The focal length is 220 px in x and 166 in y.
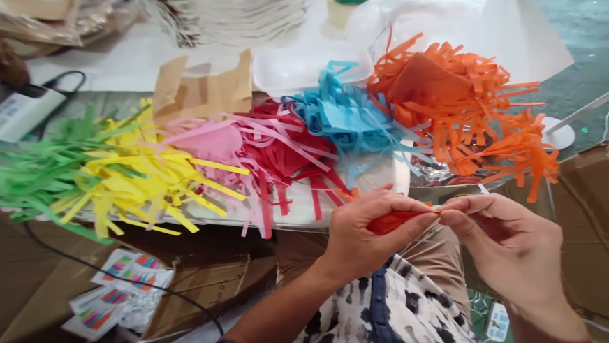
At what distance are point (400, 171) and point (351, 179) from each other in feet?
0.32

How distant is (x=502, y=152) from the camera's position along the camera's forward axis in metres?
0.30

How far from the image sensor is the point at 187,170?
40.1 cm

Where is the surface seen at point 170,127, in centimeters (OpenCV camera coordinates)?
(-20.6, -8.8, 41.5)

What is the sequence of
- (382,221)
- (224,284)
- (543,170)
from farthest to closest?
(224,284) > (543,170) > (382,221)

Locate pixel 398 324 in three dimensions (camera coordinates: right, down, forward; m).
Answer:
(0.137, 0.304, 0.273)

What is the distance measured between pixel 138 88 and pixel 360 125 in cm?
46.6

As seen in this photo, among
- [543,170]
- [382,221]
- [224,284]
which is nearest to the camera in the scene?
[382,221]

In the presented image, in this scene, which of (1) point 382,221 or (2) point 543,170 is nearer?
(1) point 382,221

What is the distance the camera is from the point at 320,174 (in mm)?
362

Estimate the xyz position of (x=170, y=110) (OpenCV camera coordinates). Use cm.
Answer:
(-22.0, -13.3, 44.9)

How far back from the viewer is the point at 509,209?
0.474ft

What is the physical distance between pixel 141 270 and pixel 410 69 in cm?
113.9

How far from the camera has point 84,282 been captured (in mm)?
939

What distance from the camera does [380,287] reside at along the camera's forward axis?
1.253 ft

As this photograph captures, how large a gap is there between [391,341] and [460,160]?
13.56 inches

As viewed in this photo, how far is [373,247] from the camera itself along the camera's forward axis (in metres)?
0.18

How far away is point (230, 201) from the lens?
1.236ft

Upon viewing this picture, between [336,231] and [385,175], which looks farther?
[385,175]

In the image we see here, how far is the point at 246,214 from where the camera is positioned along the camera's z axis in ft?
1.19

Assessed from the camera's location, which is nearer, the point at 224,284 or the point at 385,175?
the point at 385,175

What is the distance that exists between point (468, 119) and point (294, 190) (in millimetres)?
334

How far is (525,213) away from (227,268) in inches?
25.80
